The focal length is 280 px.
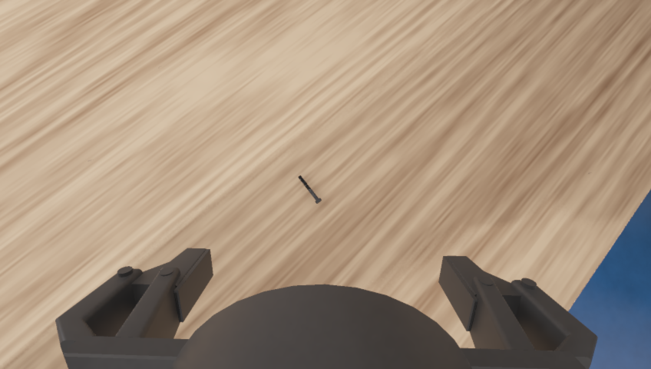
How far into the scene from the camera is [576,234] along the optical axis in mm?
231

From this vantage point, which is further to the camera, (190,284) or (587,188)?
(587,188)

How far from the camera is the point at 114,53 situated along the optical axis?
248mm

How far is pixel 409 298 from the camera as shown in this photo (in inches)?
8.27

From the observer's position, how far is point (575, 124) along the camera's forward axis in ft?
0.846

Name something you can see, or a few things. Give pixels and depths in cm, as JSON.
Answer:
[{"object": "bolt", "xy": [309, 190], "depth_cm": 22.3}]

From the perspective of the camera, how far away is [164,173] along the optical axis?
0.223m

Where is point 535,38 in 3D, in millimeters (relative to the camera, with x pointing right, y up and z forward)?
(211, 147, 281)

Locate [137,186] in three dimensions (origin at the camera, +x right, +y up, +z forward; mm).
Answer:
(-147, -2, 219)

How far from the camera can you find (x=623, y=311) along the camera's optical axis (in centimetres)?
91.4

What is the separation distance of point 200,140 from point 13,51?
0.610ft

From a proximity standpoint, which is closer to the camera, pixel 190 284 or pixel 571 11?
pixel 190 284

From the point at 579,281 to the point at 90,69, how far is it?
443 mm

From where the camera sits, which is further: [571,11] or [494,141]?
[571,11]

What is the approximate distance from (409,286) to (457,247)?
2.00 inches

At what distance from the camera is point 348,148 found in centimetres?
23.8

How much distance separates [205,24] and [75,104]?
0.427ft

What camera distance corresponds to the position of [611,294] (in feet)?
3.039
